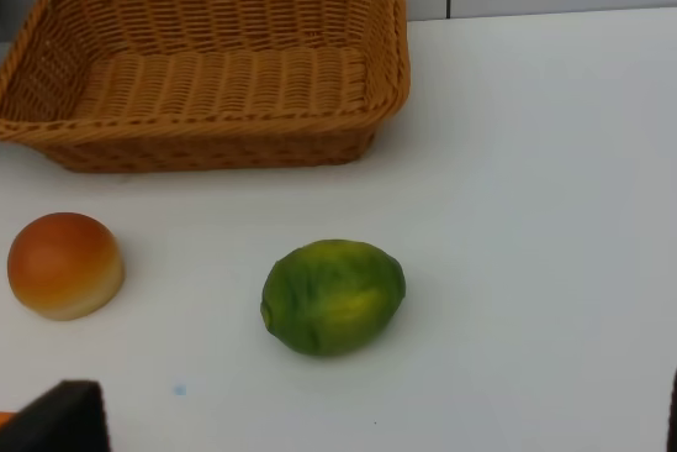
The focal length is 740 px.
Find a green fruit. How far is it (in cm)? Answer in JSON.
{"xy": [333, 297], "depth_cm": 39.8}
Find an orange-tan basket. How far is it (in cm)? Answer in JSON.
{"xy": [197, 75], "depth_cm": 62.5}
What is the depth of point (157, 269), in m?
0.492
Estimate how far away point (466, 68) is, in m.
0.619
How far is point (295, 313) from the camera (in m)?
0.398
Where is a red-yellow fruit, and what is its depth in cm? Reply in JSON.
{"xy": [64, 264], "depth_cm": 43.8}
